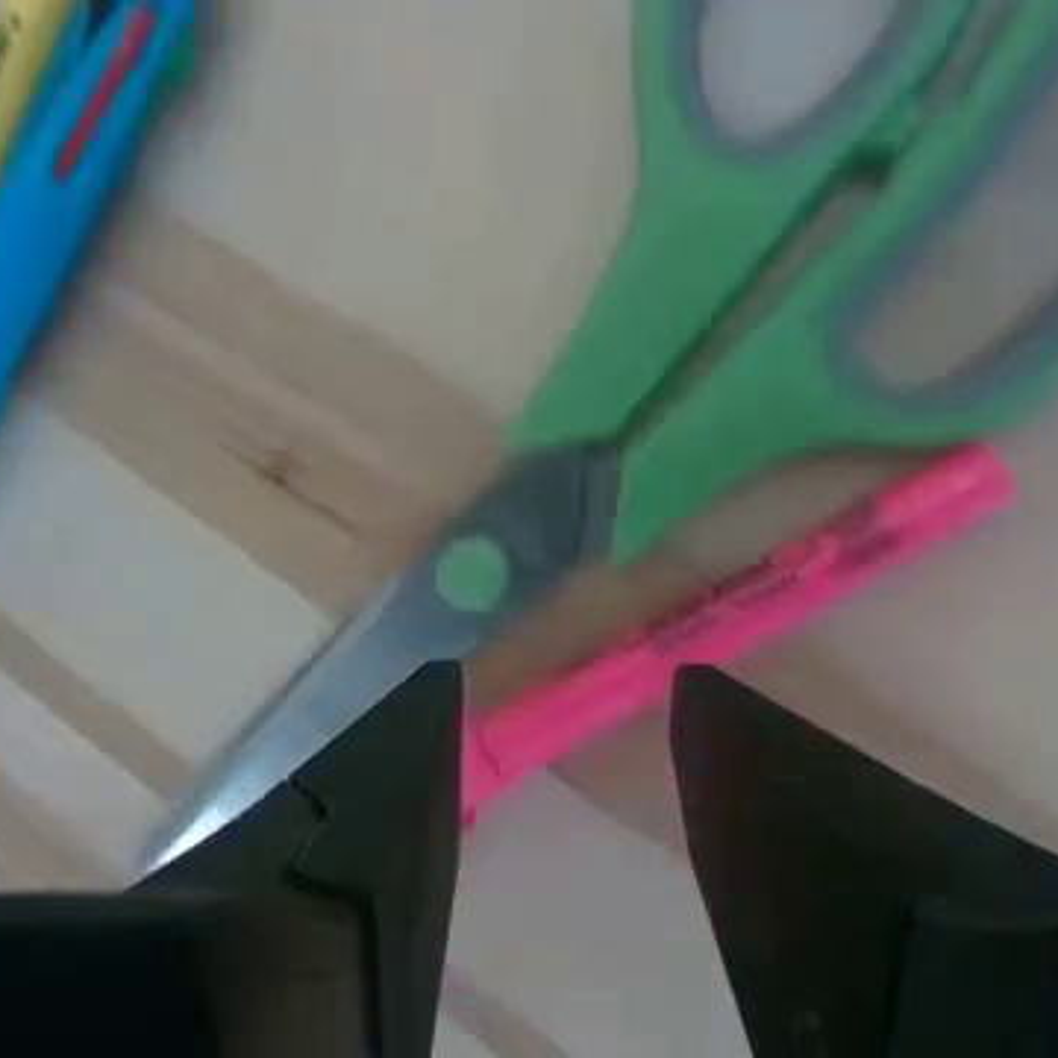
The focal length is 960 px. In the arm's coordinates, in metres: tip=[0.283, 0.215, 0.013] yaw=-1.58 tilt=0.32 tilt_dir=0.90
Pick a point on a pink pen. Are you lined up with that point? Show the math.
Pink pen: at (765, 601)
Spot straight below the gripper: (601, 638)
Gap right in the image: about 0.021 m
Gap up in the image: about 0.007 m
Image right, in the arm's axes = (cos(yaw), sin(yaw)) = (cos(-1.58), sin(-1.58)) = (-0.009, -1.000)
Image up, in the arm's axes = (-sin(yaw), cos(yaw)) = (1.000, -0.009)
Move = gap right * image right + gap up * image up = 0.021 * (-0.009, -1.000) + 0.007 * (1.000, -0.009) = (0.007, -0.021) m
Target = tip + move = (0.283, 0.215) + (0.007, -0.021) = (0.290, 0.194) m
Distance to move = sqrt(0.007^2 + (-0.021)^2) = 0.022 m
Lined up (within 0.02 m)? 0.022 >= 0.02, so no
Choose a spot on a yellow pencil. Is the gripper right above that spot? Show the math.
Yellow pencil: at (1, 83)
Spot straight below the gripper: (601, 638)
Gap right in the image: about -0.088 m
Gap up in the image: about 0.078 m
Image right, in the arm's axes = (cos(yaw), sin(yaw)) = (cos(-1.58), sin(-1.58)) = (-0.009, -1.000)
Image up, in the arm's axes = (-sin(yaw), cos(yaw)) = (1.000, -0.009)
Move = gap right * image right + gap up * image up = -0.088 * (-0.009, -1.000) + 0.078 * (1.000, -0.009) = (0.079, 0.087) m
Target = tip + move = (0.283, 0.215) + (0.079, 0.087) = (0.362, 0.302) m
Distance to move = sqrt(0.079^2 + 0.087^2) = 0.118 m
Lined up (within 0.02 m)? 0.118 >= 0.02, so no
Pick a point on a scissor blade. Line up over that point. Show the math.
Scissor blade: at (539, 518)
Spot straight below the gripper: (601, 638)
Gap right in the image: about -0.008 m
Gap up in the image: about 0.017 m
Image right, in the arm's axes = (cos(yaw), sin(yaw)) = (cos(-1.58), sin(-1.58)) = (-0.009, -1.000)
Image up, in the arm's axes = (-sin(yaw), cos(yaw)) = (1.000, -0.009)
Move = gap right * image right + gap up * image up = -0.008 * (-0.009, -1.000) + 0.017 * (1.000, -0.009) = (0.017, 0.008) m
Target = tip + move = (0.283, 0.215) + (0.017, 0.008) = (0.300, 0.223) m
Distance to move = sqrt(0.017^2 + 0.008^2) = 0.019 m
Lined up to begin with (within 0.02 m)? 0.019 < 0.02, so yes
